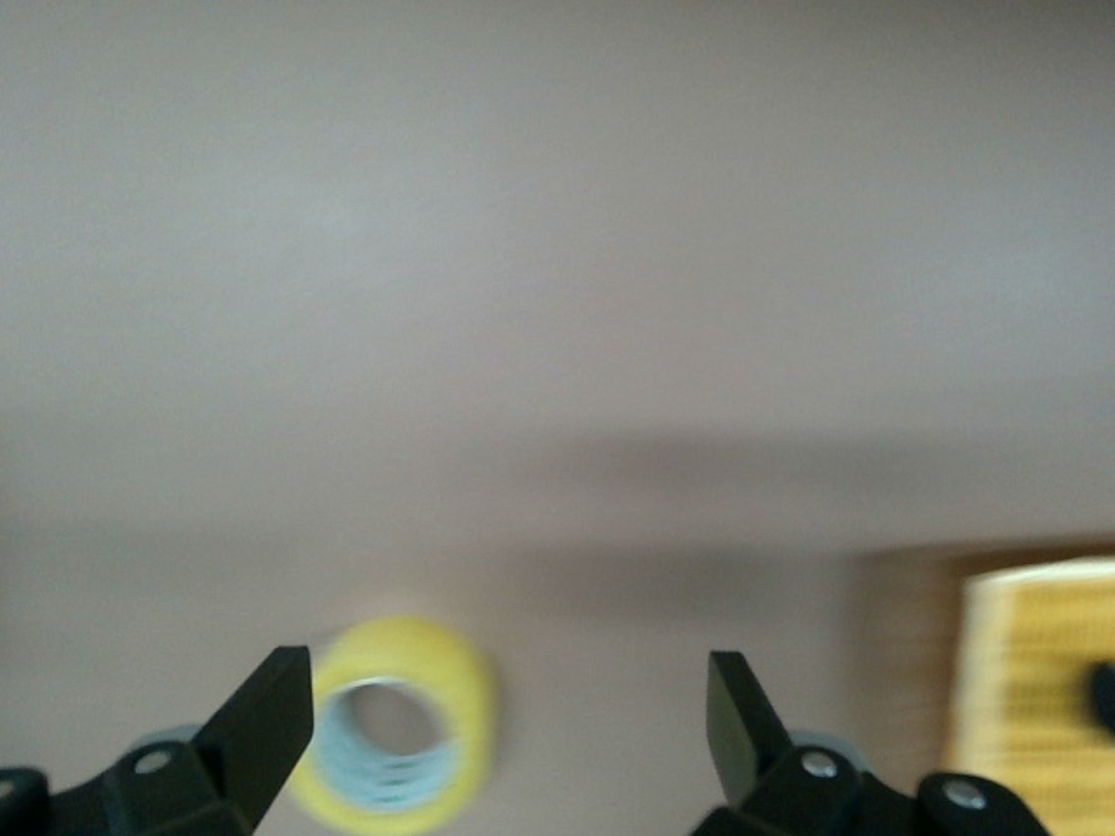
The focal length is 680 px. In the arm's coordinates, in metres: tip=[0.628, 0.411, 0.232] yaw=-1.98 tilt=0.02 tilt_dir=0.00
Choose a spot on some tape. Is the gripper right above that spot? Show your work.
Tape: at (361, 788)
Where the gripper would land: (542, 482)
Gap right in the picture ≈ -0.107 m
Gap up in the picture ≈ -0.174 m
Picture right, in the arm's axes = (cos(yaw), sin(yaw)) = (cos(-1.98), sin(-1.98)) = (-0.398, -0.917)
Picture up, in the arm's axes = (-sin(yaw), cos(yaw)) = (0.917, -0.398)
Move = gap right * picture right + gap up * picture up = -0.107 * (-0.398, -0.917) + (-0.174) * (0.917, -0.398) = (-0.117, 0.167) m
New position = tip + move = (0.628, 0.411) + (-0.117, 0.167) = (0.511, 0.578) m
Length of the move = sqrt((-0.117)^2 + 0.167^2) = 0.204 m
Lined up (within 0.02 m)? 0.204 >= 0.02, so no
